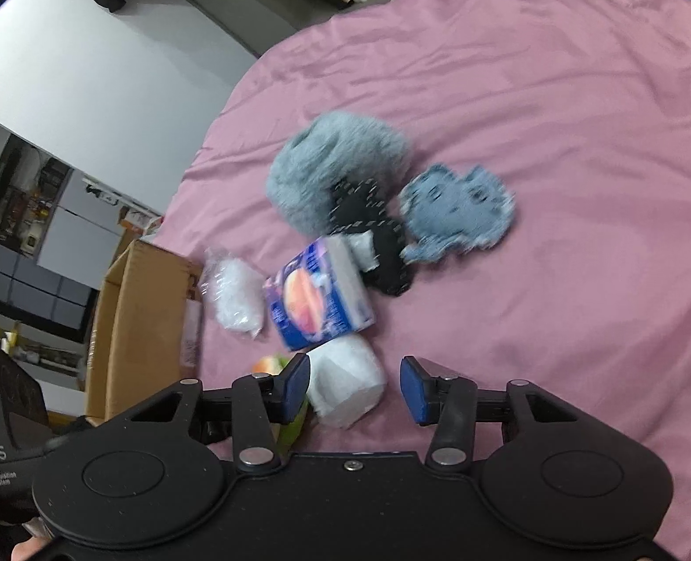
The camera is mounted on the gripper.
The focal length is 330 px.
(1) If you stretched a string from the spot at column 210, row 363 straight to the white tissue wad at column 346, row 386, how long would it be?
(A) 39cm
(B) 19cm
Solution: B
(2) How far into the scene is the white tissue wad at column 346, row 386, counting from the camera?
(A) 24cm
(B) 16cm
Solution: B
(3) From the camera, how far is the spot at column 189, row 95?
(A) 64cm
(B) 123cm
(C) 233cm
Solution: B
(4) I want the one farther from the camera, the spot at column 210, row 363 or the spot at column 613, row 170.
(A) the spot at column 210, row 363
(B) the spot at column 613, row 170
Solution: A
(5) I want the depth gap: how far behind the spot at column 479, row 199 is the spot at column 193, row 183?
(A) 338cm
(B) 156cm
(C) 33cm
(D) 72cm
Solution: C
(6) how far away is the spot at column 256, row 314 from the camera in this shot
(A) 46cm
(B) 25cm
(C) 14cm
Solution: B
(7) what's the real distance the spot at column 479, row 199 to the spot at column 475, row 28
(A) 73cm
(B) 11cm
(C) 21cm
(D) 39cm
Solution: C
(8) Please tell me the depth of the spot at column 475, row 28 as seen from the camera.
(A) 22cm
(B) 16cm
Solution: A
